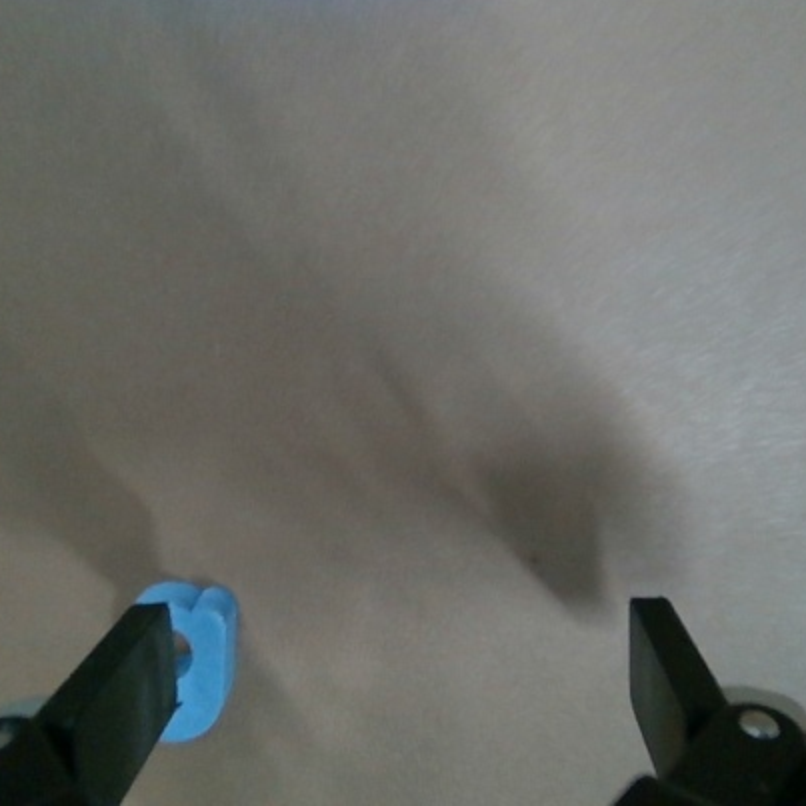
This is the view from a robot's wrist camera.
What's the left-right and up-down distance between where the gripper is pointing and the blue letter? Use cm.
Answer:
4.1 cm to the left and 0.7 cm down
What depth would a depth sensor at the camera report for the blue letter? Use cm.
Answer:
~15.8 cm
